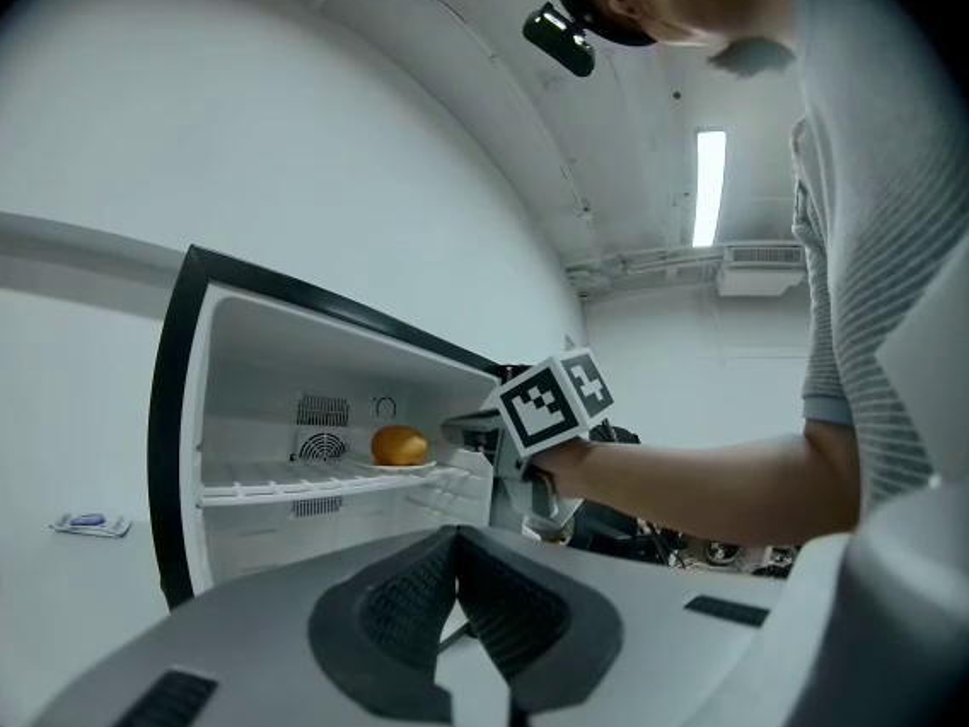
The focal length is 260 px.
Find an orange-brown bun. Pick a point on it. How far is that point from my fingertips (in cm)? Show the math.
Where the fingertips would meet: at (469, 515), depth ≈ 11.0 cm
Orange-brown bun: at (400, 447), depth ≈ 34.9 cm
Ahead = object depth − fingertip depth = 34.9 − 11.0 = 23.9 cm
Right of the fingertips ≈ -7.9 cm
Down from the fingertips ≈ 1.7 cm
Total distance = √(ahead² + right² + down²) = √(23.9² + (-7.9)² + 1.7²) = 25.2 cm
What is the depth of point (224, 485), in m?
0.188
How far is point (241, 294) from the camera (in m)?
0.142
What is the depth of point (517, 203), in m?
1.934
